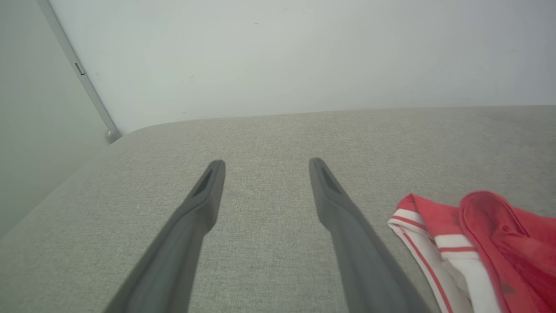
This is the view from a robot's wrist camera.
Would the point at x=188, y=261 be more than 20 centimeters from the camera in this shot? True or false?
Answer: false
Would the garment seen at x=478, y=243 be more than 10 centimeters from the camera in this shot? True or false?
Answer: true
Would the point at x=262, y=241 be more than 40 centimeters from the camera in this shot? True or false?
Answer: false
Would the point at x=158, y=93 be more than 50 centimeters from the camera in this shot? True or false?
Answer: true
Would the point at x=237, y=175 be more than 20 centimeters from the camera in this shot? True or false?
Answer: true
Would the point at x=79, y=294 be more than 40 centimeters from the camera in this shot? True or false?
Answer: false
